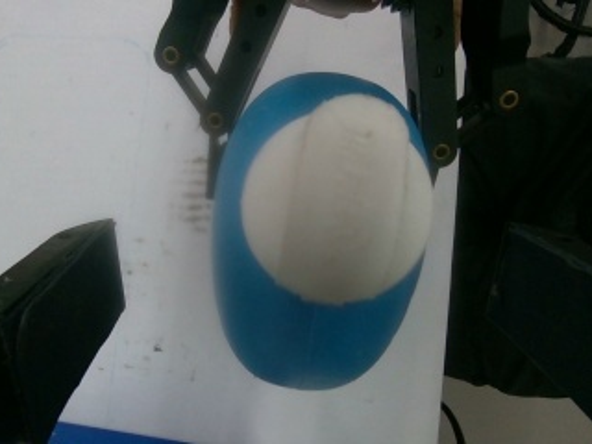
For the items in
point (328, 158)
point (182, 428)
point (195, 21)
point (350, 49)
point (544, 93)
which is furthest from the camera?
point (544, 93)

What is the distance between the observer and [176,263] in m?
0.371

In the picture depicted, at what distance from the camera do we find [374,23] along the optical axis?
1.283 ft

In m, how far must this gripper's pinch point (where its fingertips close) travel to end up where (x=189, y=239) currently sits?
0.278

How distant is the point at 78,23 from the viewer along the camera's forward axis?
15.47 inches

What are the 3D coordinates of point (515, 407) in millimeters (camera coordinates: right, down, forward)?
(530, 452, 1012)

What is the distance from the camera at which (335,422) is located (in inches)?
14.13

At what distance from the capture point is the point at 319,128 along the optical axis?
7.1 centimetres

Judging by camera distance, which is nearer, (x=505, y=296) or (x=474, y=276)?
(x=505, y=296)

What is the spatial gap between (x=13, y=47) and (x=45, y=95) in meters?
0.065

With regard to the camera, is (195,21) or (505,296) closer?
(505,296)

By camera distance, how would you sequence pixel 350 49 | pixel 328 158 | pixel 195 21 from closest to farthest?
pixel 328 158
pixel 195 21
pixel 350 49

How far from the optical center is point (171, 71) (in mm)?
119

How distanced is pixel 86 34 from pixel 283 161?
42.2 cm

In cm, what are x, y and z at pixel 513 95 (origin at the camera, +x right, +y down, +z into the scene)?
(6.2, -3.7, 12.0)

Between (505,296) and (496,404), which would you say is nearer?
(505,296)

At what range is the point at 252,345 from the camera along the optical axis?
103mm

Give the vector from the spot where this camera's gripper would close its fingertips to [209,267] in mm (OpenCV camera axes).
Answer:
(-81, 35, 256)

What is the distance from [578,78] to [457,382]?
78.6cm

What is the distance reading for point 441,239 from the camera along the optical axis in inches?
14.67

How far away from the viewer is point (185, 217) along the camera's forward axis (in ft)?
1.230

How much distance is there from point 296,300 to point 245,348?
0.027 m

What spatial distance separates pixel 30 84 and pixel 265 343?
0.425m

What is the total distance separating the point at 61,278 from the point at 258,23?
8.6 centimetres

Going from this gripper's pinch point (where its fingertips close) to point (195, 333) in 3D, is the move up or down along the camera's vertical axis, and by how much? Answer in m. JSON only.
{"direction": "down", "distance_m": 0.096}

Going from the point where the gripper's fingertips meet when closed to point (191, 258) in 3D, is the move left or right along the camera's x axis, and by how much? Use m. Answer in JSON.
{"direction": "left", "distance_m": 0.099}

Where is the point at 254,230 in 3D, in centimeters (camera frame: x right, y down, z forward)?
(-0.9, 0.2, 8.1)
